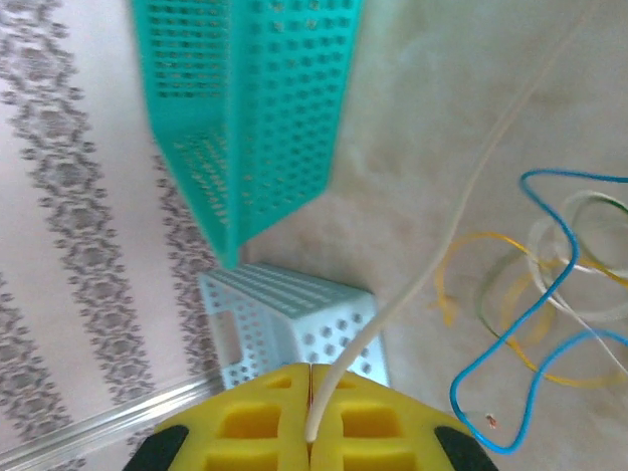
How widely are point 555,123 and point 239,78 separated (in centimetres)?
15.4

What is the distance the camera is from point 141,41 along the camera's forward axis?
391mm

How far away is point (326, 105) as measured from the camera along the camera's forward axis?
0.283 m

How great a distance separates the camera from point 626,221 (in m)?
0.160

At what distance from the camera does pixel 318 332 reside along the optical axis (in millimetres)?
295

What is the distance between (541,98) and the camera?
0.178 m

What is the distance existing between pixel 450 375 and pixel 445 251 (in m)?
0.094

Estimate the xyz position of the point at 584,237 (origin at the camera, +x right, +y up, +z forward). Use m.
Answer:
(0.120, -0.001, 0.176)

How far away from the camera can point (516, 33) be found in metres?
0.180

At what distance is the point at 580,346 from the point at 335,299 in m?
0.172

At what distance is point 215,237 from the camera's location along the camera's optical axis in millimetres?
329

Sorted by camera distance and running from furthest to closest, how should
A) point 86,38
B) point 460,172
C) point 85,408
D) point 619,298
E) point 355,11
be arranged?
1. point 85,408
2. point 86,38
3. point 355,11
4. point 460,172
5. point 619,298

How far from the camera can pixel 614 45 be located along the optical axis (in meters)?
0.151

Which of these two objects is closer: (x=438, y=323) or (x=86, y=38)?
(x=438, y=323)

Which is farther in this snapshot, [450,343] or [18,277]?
[18,277]

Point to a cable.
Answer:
(435, 260)

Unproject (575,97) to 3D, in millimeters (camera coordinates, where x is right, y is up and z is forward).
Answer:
(109, 58, 166)

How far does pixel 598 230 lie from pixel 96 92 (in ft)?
1.518
